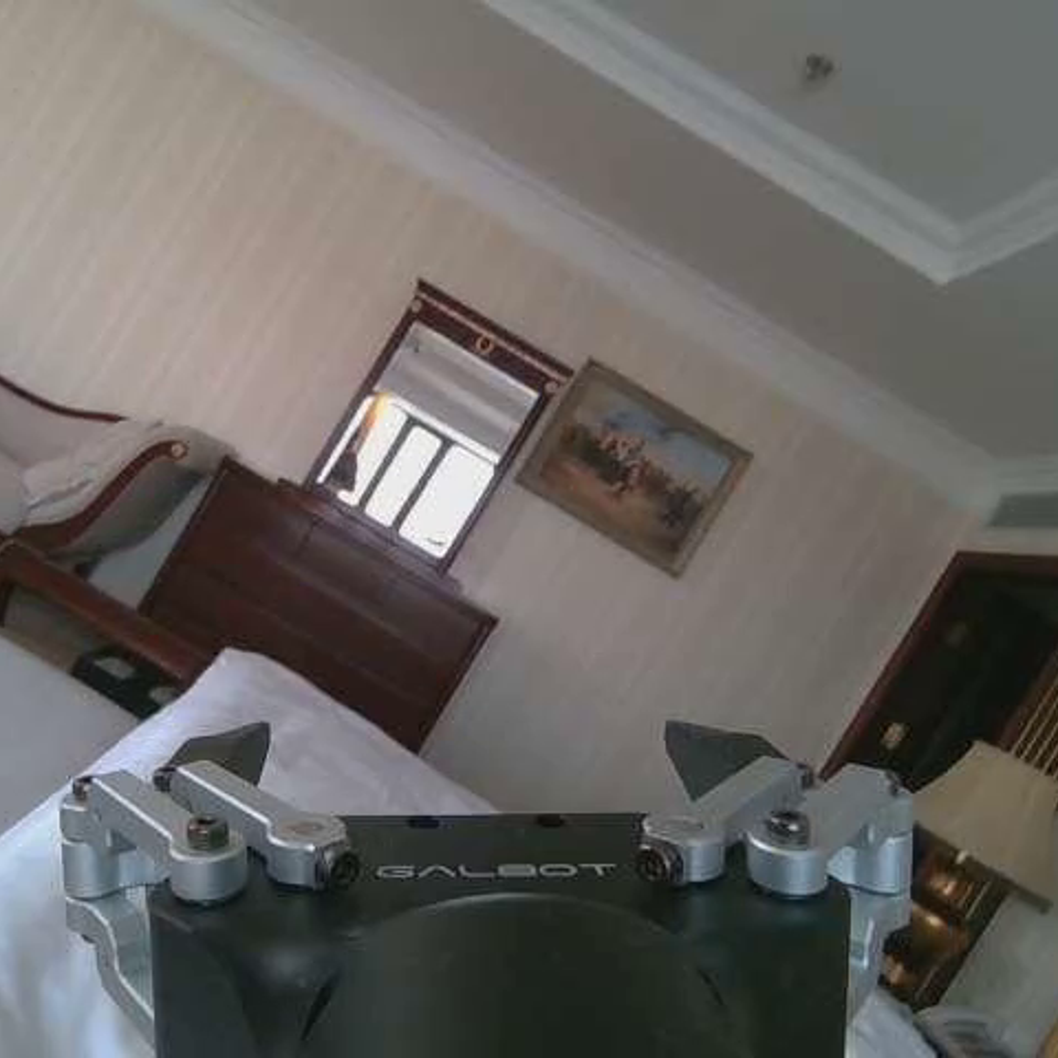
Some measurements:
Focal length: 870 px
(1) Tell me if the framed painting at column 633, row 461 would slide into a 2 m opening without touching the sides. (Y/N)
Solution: Y
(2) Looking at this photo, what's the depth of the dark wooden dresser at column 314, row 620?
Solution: 319.3 cm
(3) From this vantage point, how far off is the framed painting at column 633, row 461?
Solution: 365.2 cm
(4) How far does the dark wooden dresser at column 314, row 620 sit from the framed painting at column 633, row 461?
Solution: 149.9 cm
